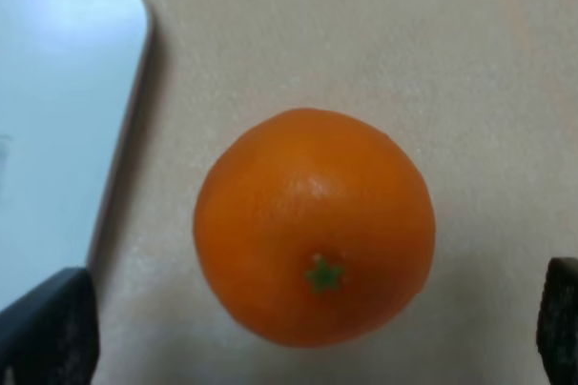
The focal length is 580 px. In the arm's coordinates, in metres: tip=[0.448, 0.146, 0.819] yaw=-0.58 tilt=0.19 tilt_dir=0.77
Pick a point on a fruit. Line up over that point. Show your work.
Fruit: pixel (315, 222)
Where the gripper would land: (303, 254)
Error right in the picture ≈ 0.003 m
Error up in the picture ≈ 0.009 m
Picture right, in the arm's axes = (cos(yaw), sin(yaw)) = (cos(-0.58), sin(-0.58)) = (0.836, -0.548)
Picture up, in the arm's axes = (-sin(yaw), cos(yaw)) = (0.548, 0.836)
Move = error right × picture right + error up × picture up = 0.003 × (0.836, -0.548) + 0.009 × (0.548, 0.836) = (0.007, 0.006) m
Target = tip + move = (0.448, 0.146) + (0.007, 0.006) = (0.455, 0.152) m
Distance to move = √(0.007² + 0.006²) = 0.009 m
Lined up before the move (within 0.02 m)? 0.009 < 0.02, so yes
